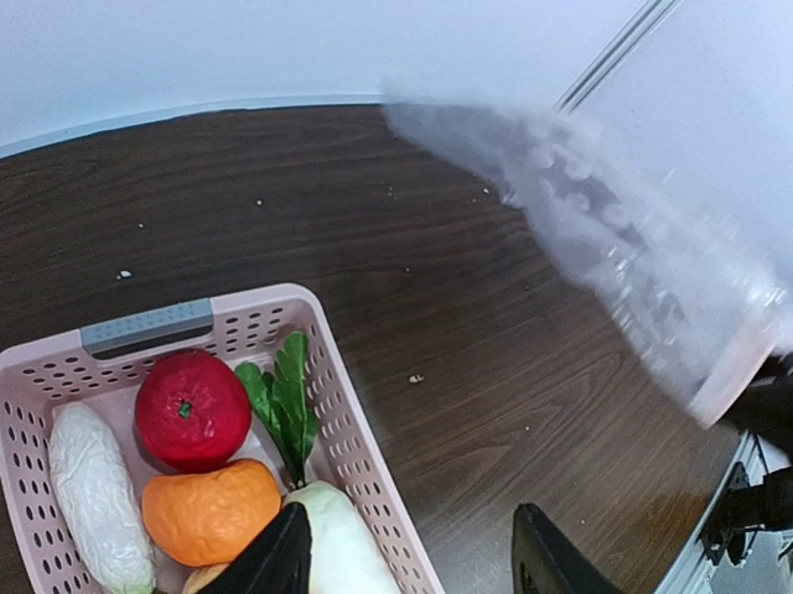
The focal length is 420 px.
Which way should the gripper move sideways to bump into the red fruit at column 193, row 413, left or right, from the camera's view? left
Scrolling through this picture from its lower end, which of the white radish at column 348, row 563 or the red fruit at column 193, row 413 do you come across first? the white radish
To move the basket at column 97, row 364 away from the middle of the image, do I slide it left or right? left
If a hook dragged the red fruit at column 193, row 413 horizontally until it reached the nearer side edge of the picture, would it move right or left? left
If this photo were placed immediately to the left of another photo, would the basket at column 97, row 364 be closer to the join than to this photo's outer edge? no
